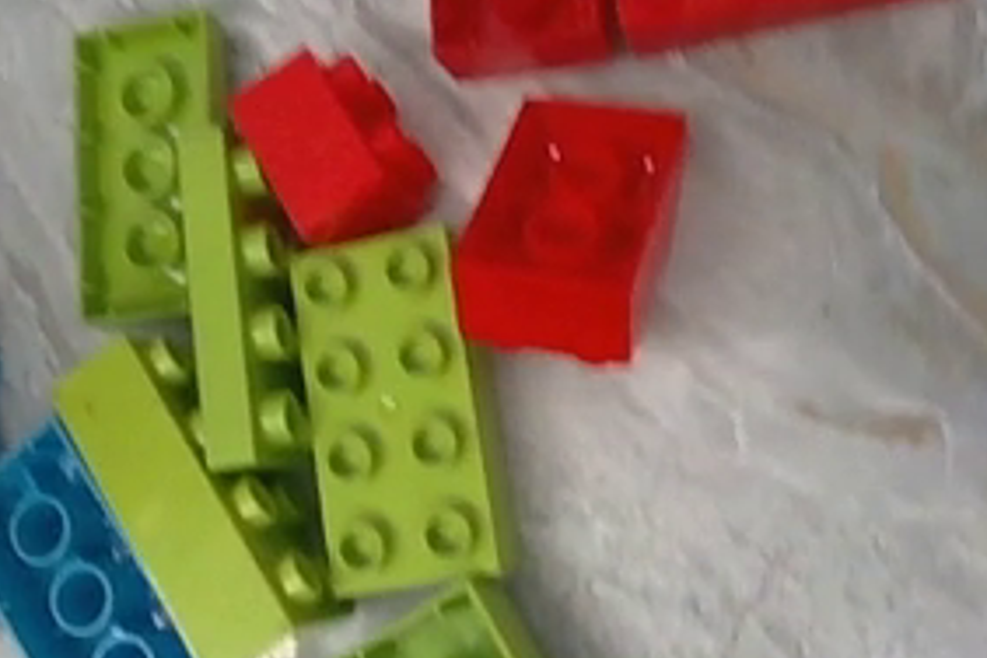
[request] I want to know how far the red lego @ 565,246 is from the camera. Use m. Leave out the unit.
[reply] 0.238
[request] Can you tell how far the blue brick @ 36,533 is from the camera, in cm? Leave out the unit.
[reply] 26.7
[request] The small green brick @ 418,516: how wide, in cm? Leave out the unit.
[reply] 3.3
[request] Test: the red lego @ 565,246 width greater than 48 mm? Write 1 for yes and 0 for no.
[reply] 0
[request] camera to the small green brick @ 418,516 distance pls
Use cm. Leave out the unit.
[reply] 24.3
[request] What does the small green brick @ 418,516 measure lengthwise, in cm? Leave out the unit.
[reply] 6.3
